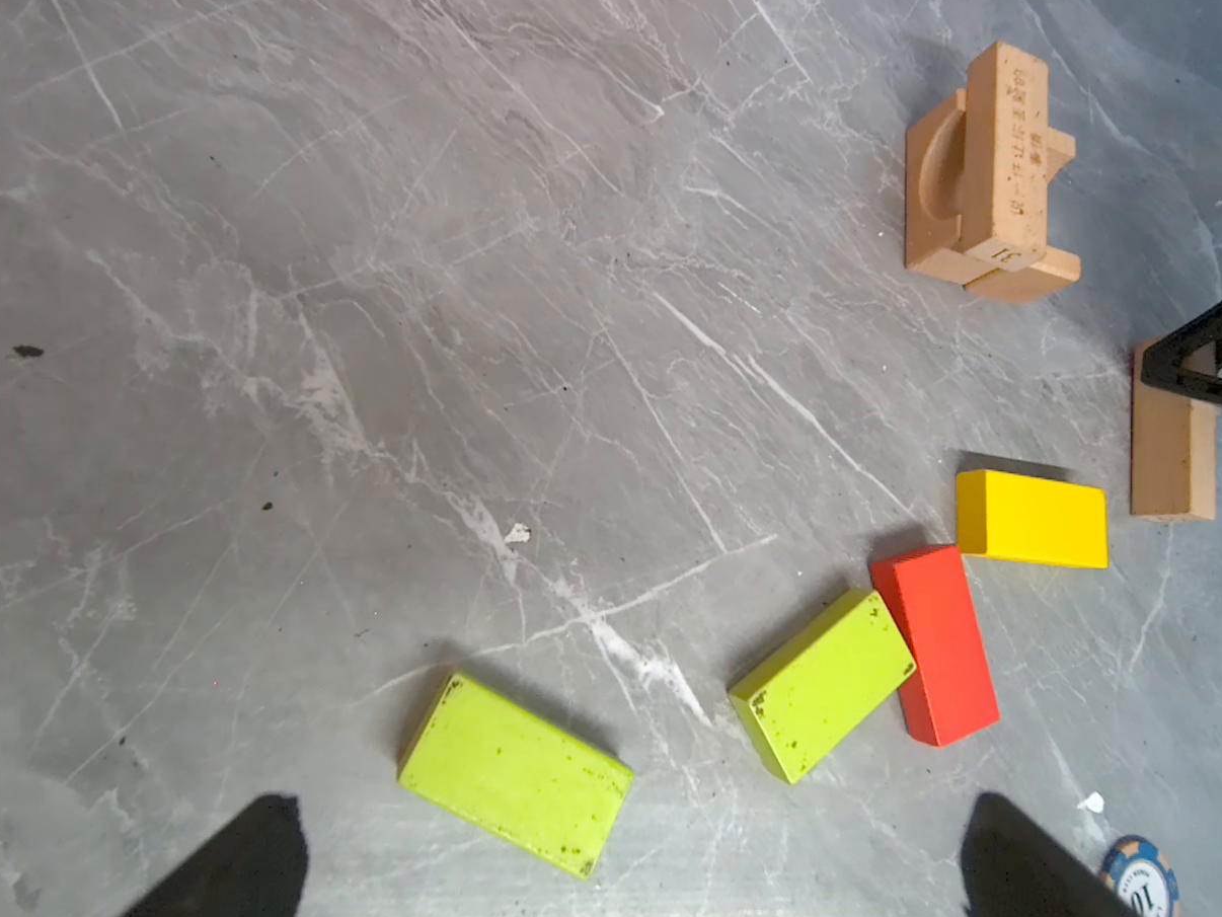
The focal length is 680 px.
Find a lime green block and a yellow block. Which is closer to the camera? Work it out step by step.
Lime green block: pixel (485, 763), depth ≈ 18.7 cm
Yellow block: pixel (1025, 518), depth ≈ 25.9 cm
Comparison: 18.7 < 25.9
Closer to the camera: lime green block
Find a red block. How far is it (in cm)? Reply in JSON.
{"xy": [951, 707], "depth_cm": 23.7}
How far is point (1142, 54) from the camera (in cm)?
34.8
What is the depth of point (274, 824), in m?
0.09
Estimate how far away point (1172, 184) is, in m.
0.34
